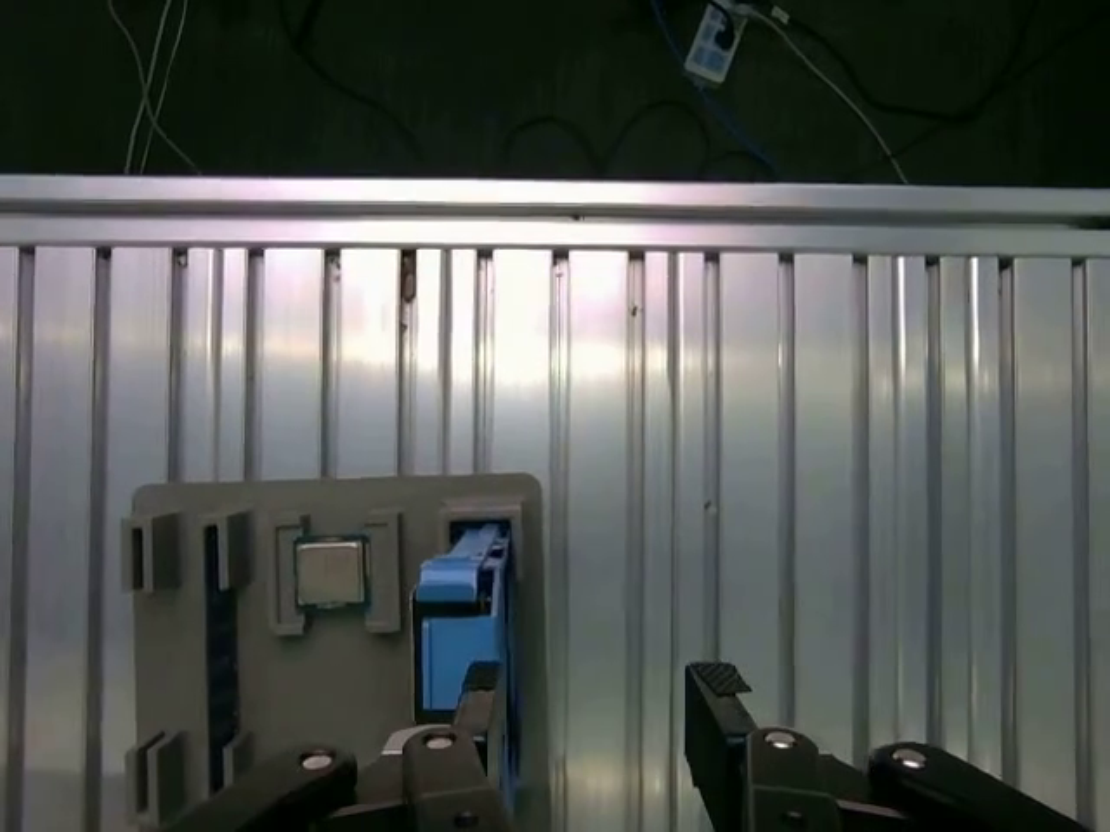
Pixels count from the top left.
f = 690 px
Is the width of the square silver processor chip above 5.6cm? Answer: no
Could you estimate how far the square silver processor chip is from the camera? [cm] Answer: 33.4
